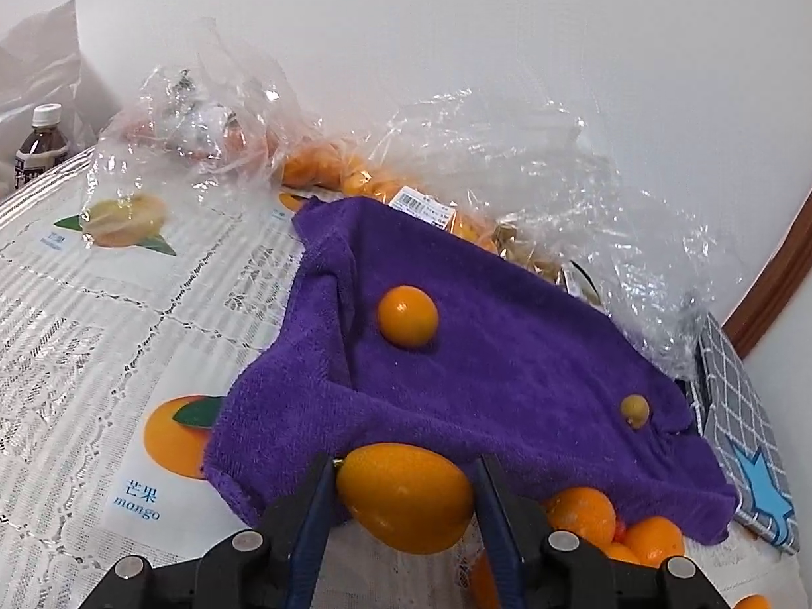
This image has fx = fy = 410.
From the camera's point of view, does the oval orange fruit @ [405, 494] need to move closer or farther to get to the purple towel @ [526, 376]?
farther

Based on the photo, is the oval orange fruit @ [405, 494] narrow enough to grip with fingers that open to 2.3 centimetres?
no

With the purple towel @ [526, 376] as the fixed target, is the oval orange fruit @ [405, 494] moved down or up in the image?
up

